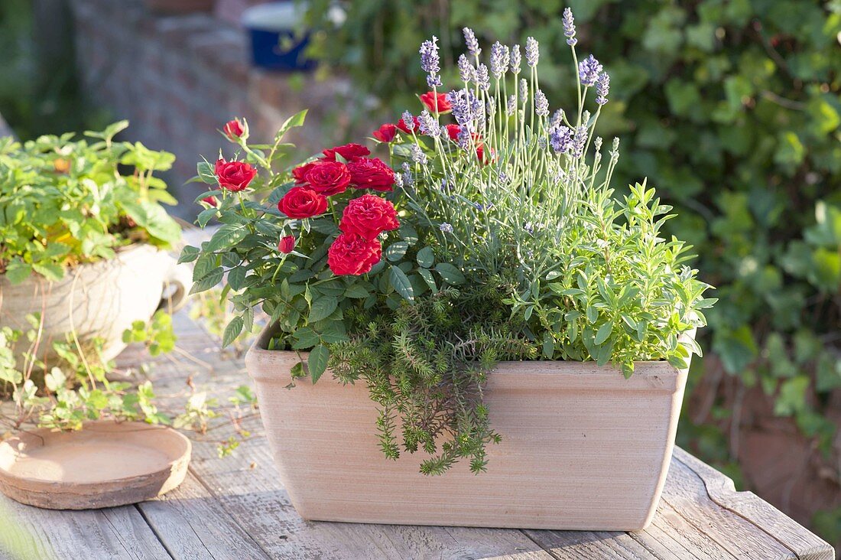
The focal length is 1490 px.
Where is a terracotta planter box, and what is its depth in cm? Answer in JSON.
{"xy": [528, 471], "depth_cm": 143.0}
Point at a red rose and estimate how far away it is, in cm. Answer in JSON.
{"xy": [368, 216], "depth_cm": 133.6}
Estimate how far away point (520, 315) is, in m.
1.400
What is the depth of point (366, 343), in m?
1.381
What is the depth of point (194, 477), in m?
1.573
